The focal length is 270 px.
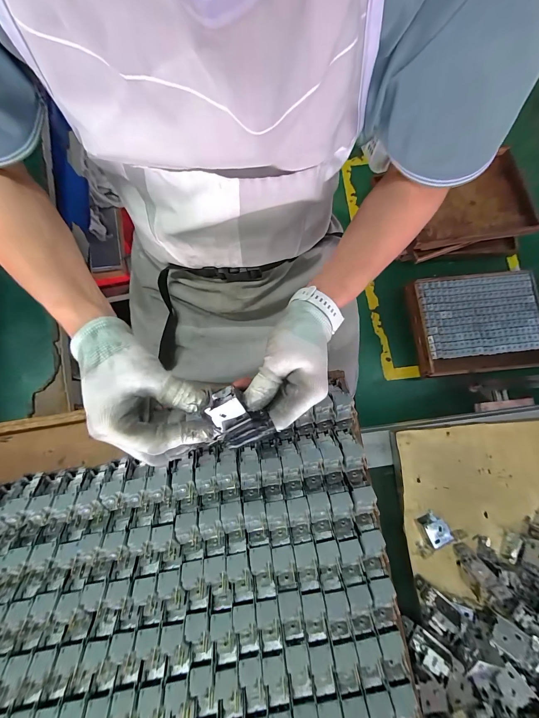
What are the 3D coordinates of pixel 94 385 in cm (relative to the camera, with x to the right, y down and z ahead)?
(-13.5, 2.1, 21.0)

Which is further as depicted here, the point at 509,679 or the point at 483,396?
the point at 483,396

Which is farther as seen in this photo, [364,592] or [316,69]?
[364,592]

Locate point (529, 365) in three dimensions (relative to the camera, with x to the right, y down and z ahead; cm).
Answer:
(95.3, 2.2, 99.6)

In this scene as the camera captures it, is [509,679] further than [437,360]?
No

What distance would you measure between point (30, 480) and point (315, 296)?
0.373 metres

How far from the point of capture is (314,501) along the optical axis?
0.970 ft

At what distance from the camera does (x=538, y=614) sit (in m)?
0.329

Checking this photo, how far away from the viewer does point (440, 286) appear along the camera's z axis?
3.542 feet

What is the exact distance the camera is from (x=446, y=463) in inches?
15.13

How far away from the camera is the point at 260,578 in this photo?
0.295m

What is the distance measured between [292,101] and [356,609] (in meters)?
0.429

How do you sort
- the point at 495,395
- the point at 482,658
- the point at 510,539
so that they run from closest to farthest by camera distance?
the point at 482,658
the point at 510,539
the point at 495,395

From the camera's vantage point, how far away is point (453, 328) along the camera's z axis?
1054 mm

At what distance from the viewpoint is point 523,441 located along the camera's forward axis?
0.394 m

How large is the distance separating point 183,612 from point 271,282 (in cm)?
41.2

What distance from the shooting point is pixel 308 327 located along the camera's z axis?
0.830 feet

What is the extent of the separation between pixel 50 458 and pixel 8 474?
4.3cm

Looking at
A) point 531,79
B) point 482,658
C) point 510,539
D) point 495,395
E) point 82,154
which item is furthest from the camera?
point 495,395

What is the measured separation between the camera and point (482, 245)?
1.152 metres

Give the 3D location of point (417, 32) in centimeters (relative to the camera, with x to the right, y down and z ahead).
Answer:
(9.9, -21.8, 18.1)

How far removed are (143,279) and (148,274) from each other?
0.011 m

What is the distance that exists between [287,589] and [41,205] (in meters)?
0.476
